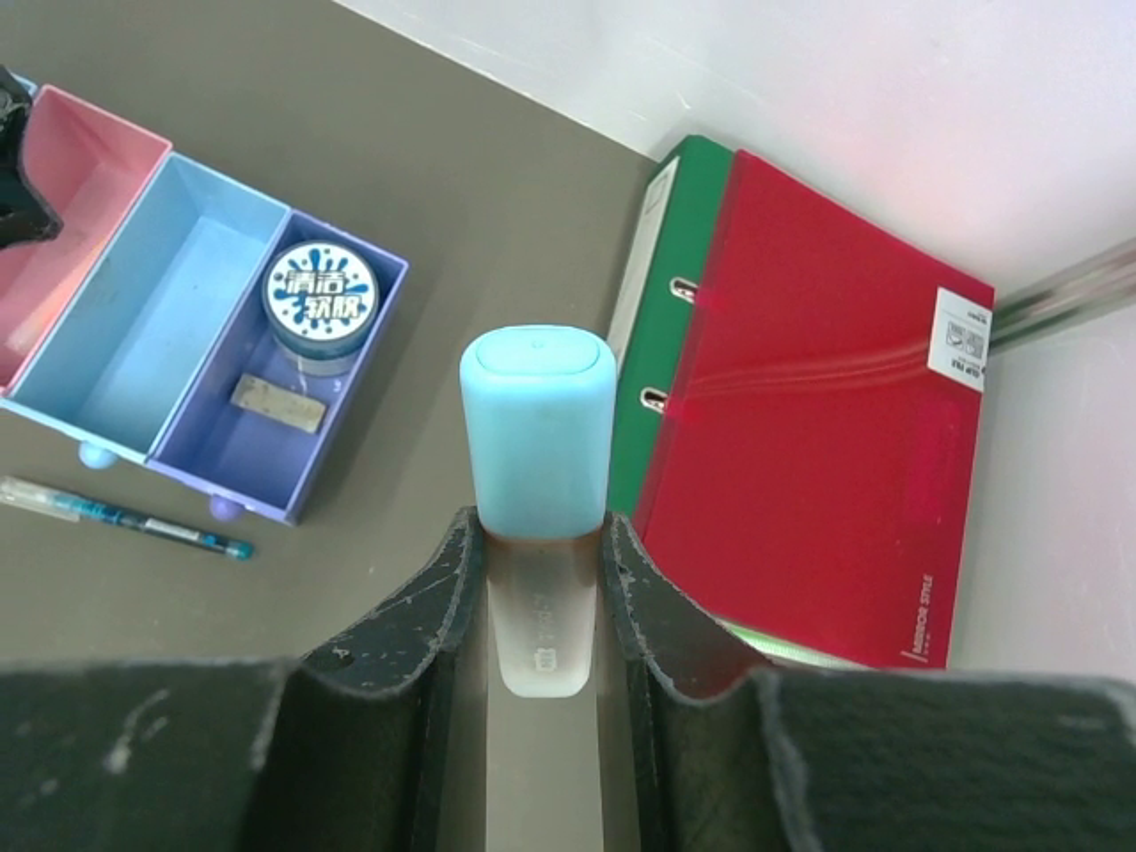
- Figure out the length of the light blue-capped bar located at column 538, row 382.
1. 17 mm
2. 26 mm
3. 38 mm
- 3
- How wide does the hand have to open to take the light blue-capped bar located at column 538, row 382?
1. 23 mm
2. 47 mm
- 1
- Say how far the light blue-capped bar located at column 538, row 382 is from the pink bin located at column 89, row 158.
1. 481 mm
2. 919 mm
- 1
- What's the depth of the light blue-capped bar located at column 538, row 382 in this frame?
1. 177 mm
2. 104 mm
- 2
